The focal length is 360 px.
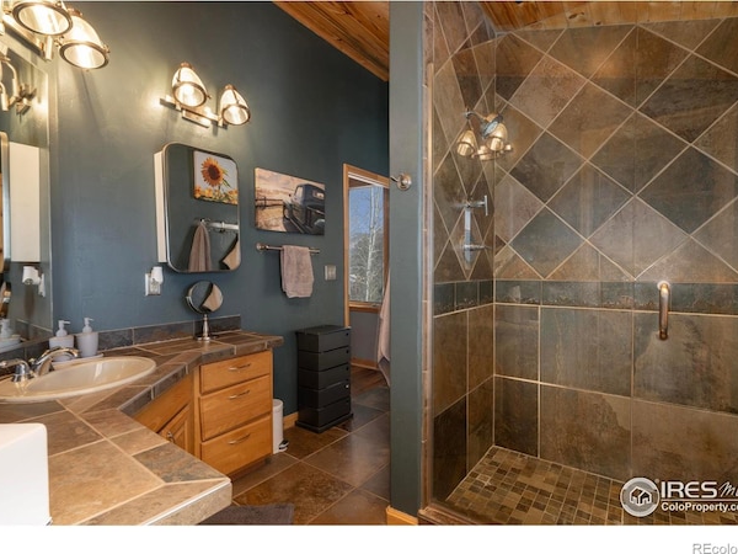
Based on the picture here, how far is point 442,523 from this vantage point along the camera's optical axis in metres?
1.44

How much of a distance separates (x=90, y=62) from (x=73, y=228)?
699 millimetres

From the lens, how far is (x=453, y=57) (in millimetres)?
1689

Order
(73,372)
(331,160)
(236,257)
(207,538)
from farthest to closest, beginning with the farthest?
1. (331,160)
2. (236,257)
3. (73,372)
4. (207,538)

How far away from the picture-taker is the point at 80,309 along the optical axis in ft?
5.50

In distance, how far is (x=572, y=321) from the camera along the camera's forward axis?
193 cm

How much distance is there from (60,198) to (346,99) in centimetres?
222

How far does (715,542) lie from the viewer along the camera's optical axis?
0.71m

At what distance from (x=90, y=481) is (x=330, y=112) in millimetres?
2856

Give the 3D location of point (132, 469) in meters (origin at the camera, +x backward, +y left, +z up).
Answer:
(-0.68, 0.44, -0.36)

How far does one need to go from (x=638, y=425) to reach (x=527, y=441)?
0.57 meters

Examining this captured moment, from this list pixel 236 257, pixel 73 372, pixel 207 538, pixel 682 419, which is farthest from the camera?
pixel 236 257

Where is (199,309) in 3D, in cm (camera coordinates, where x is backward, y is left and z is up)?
(-207, 96, -18)

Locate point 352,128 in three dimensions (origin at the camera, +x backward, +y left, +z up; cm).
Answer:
(-315, 14, 129)

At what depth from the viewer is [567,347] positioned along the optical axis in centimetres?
195

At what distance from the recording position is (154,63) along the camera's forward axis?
1.92m

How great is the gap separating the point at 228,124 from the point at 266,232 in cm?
70

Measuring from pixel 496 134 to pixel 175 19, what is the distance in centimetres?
188

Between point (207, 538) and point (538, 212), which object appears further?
point (538, 212)

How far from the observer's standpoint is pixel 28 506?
52 centimetres

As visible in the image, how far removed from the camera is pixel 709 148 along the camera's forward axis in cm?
161

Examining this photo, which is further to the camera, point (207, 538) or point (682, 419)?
point (682, 419)

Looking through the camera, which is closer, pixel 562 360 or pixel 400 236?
pixel 400 236
